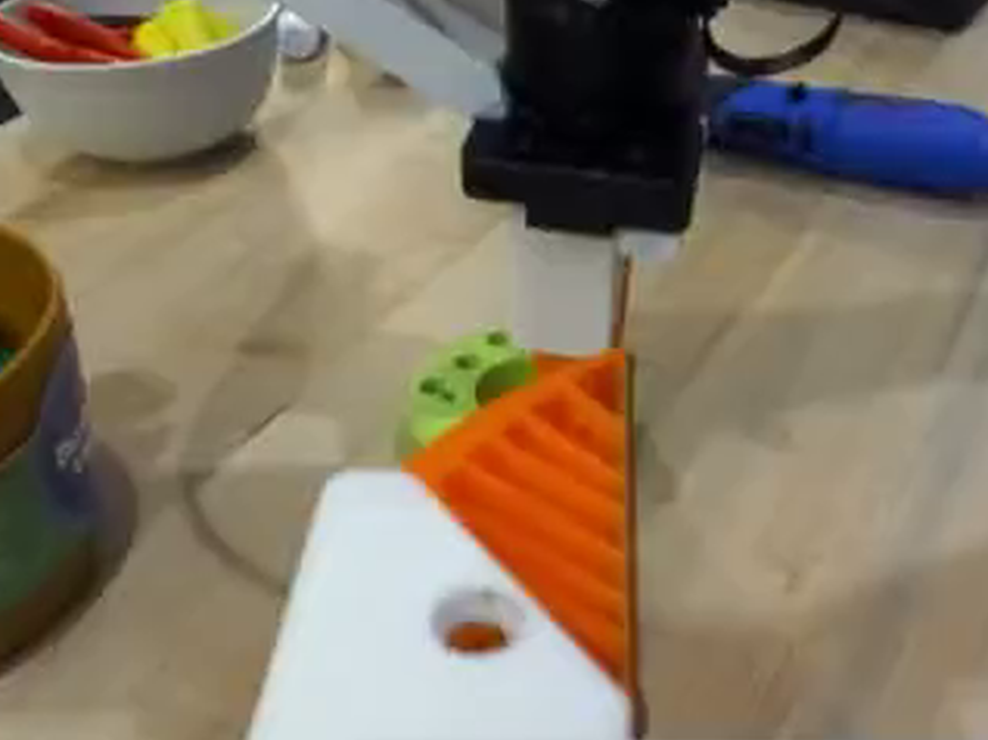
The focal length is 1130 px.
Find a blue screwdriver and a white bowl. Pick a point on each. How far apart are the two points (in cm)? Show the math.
Blue screwdriver: at (930, 147), depth: about 56.3 cm
White bowl: at (150, 107), depth: about 56.2 cm
Difference in the image plane: about 38.8 cm
Depth difference = 56.3 - 56.2 = 0.1 cm
Straight-line distance = sqrt(difference in the image plane^2 + depth difference^2) = sqrt(38.8^2 + 0.1^2) = 38.8 cm
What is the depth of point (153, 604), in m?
0.37
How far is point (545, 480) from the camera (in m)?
0.17
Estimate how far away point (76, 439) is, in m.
0.35
